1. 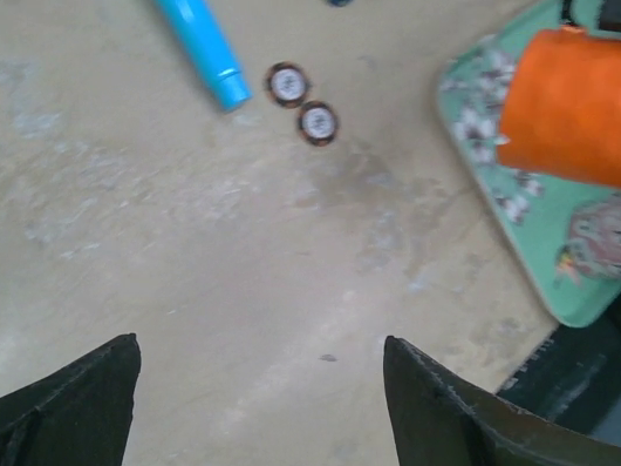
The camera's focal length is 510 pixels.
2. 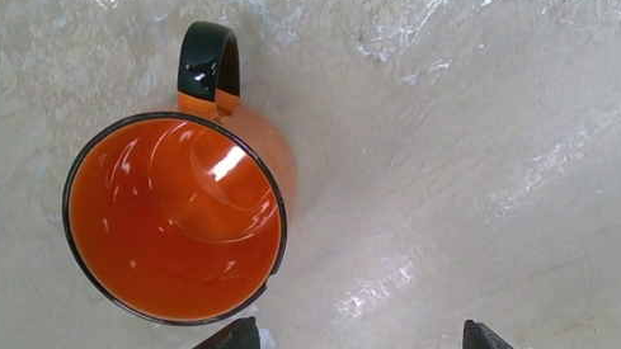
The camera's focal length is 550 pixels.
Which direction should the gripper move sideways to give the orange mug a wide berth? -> Right
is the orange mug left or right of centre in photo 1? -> Right
